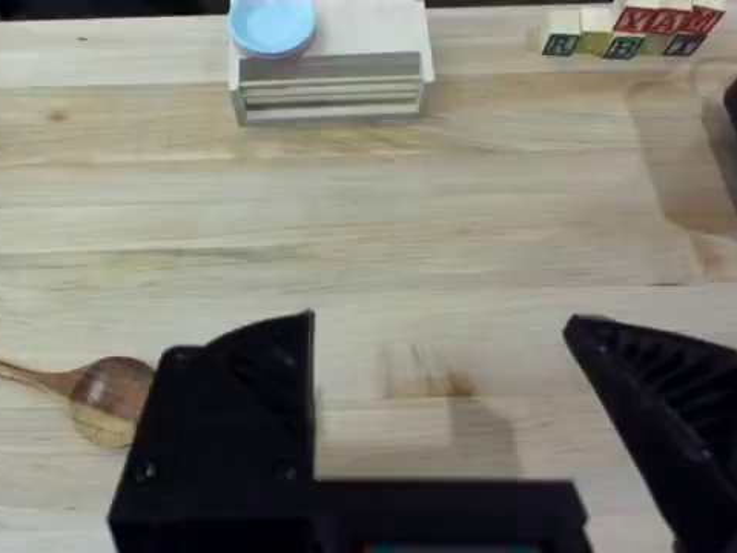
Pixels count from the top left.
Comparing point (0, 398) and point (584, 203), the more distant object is point (584, 203).
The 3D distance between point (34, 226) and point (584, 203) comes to 50.3 cm.
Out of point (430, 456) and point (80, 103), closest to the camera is point (430, 456).
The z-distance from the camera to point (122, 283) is 47.3 cm.
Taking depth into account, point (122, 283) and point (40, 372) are 9.8 cm apart.
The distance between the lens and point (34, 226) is 48.6 cm.
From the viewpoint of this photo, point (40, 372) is 44.1 cm away.
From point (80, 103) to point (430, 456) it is 46.8 cm.
